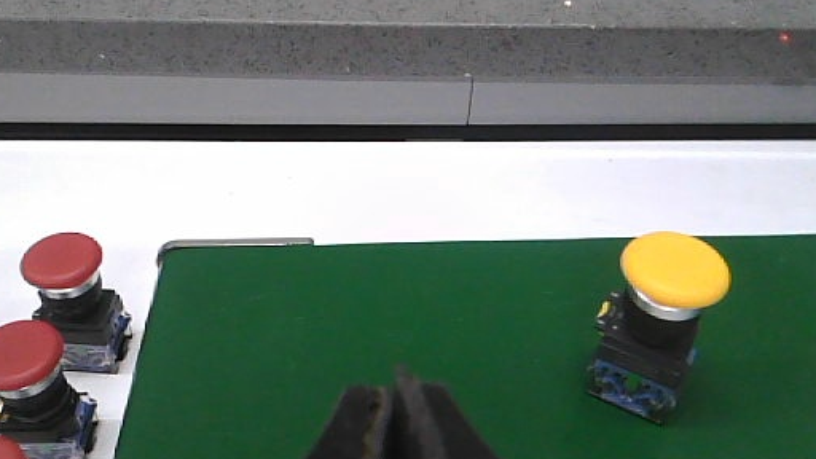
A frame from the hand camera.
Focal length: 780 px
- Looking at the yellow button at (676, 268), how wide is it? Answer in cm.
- 3.9 centimetres
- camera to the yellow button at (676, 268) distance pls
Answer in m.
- 0.297 metres
